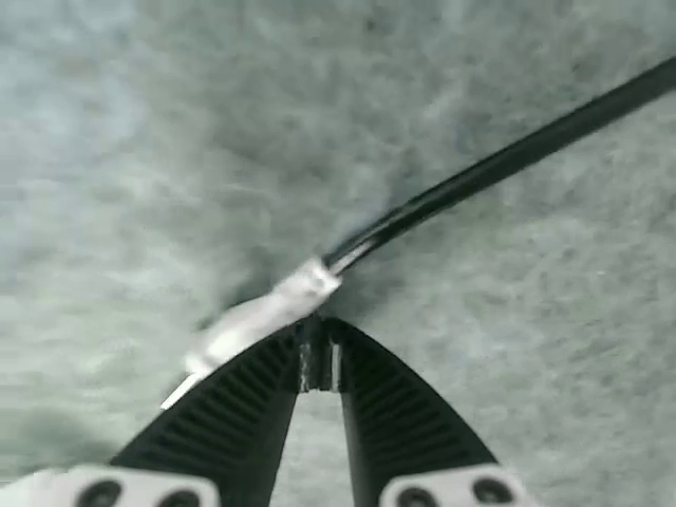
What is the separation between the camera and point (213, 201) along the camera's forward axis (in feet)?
0.332

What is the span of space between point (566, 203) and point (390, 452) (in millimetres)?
63

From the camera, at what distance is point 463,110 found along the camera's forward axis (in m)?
0.091

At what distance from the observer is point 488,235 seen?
0.350 feet

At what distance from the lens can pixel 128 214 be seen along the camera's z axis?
10.3 cm

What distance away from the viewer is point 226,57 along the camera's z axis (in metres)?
0.084

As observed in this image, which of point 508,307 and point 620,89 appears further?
point 508,307

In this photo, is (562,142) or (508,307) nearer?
(562,142)

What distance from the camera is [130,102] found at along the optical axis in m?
0.089

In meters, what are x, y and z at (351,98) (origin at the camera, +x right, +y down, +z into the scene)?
(0.003, -0.028, 0.089)

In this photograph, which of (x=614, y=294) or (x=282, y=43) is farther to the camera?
(x=614, y=294)

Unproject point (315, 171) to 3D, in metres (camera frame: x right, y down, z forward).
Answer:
(-0.004, -0.016, 0.097)

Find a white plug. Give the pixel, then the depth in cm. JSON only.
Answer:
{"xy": [254, 317], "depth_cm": 11.8}

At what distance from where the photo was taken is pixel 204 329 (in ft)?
0.404

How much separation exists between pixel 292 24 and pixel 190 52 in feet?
0.060

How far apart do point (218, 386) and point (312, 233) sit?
0.037m

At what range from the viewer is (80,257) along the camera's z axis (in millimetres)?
110

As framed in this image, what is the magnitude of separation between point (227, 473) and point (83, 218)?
2.43 inches
